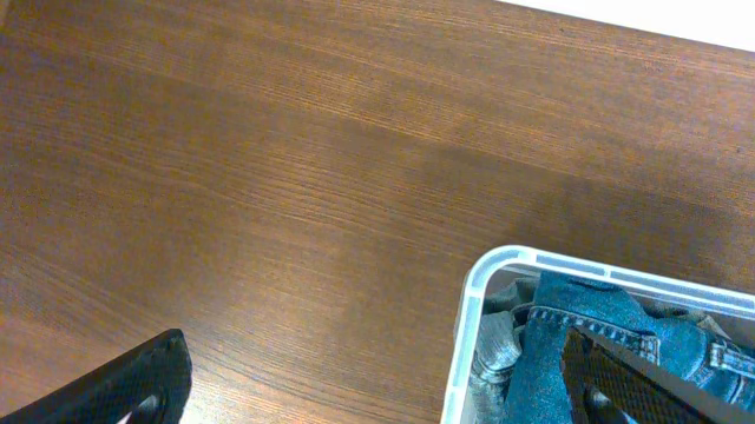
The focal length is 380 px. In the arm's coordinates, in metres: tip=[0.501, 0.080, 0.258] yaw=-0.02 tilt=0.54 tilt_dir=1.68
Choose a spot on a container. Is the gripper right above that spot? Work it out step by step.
Container: pixel (510, 263)
Where the gripper would land: (398, 272)
Gap right in the image ≈ 0.067 m
Gap up in the image ≈ 0.015 m
Image right, in the arm's axes = (cos(yaw), sin(yaw)) = (cos(-0.02), sin(-0.02)) = (1.000, -0.020)
Image up, in the arm's axes = (-sin(yaw), cos(yaw)) = (0.020, 1.000)
Move = gap right × image right + gap up × image up = 0.067 × (1.000, -0.020) + 0.015 × (0.020, 1.000) = (0.067, 0.014) m
Target = tip + move = (0.501, 0.080) + (0.067, 0.014) = (0.568, 0.094) m
Distance to move = √(0.067² + 0.014²) = 0.068 m
Lined up (within 0.02 m)? 0.068 ≥ 0.02, so no
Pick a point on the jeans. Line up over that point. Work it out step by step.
Jeans: pixel (675, 336)
Where the gripper would land: (398, 272)
Gap right in the image ≈ 0.169 m
Gap up in the image ≈ -0.028 m
Image right, in the arm's axes = (cos(yaw), sin(yaw)) = (cos(-0.02), sin(-0.02)) = (1.000, -0.020)
Image up, in the arm's axes = (-sin(yaw), cos(yaw)) = (0.020, 1.000)
Move = gap right × image right + gap up × image up = 0.169 × (1.000, -0.020) + (-0.028) × (0.020, 1.000) = (0.168, -0.031) m
Target = tip + move = (0.501, 0.080) + (0.168, -0.031) = (0.669, 0.049) m
Distance to move = √(0.168² + (-0.031)²) = 0.171 m
Lined up before the move (within 0.02 m)? 0.171 ≥ 0.02, so no
